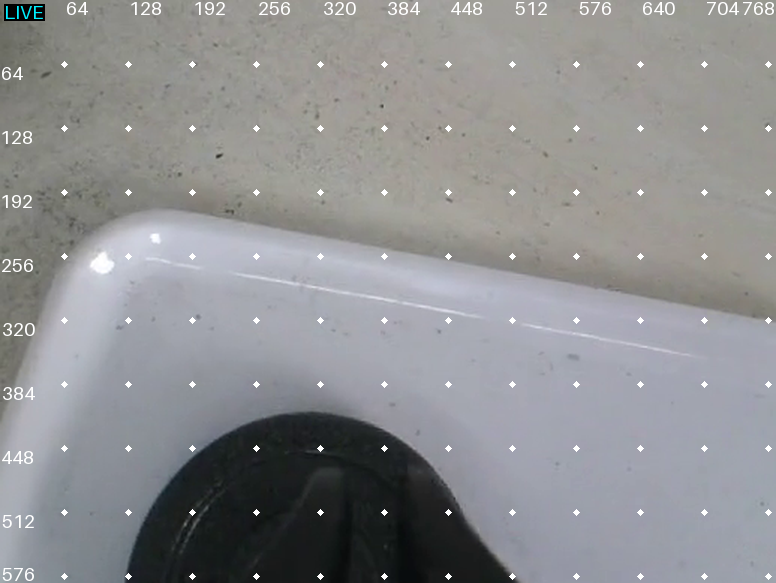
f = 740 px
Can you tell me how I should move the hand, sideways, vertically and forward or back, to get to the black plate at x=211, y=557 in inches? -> 1.7 inches left, 2.1 inches down, 2.3 inches forward
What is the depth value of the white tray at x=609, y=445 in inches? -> 8.5 inches
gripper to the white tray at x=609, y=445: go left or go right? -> right
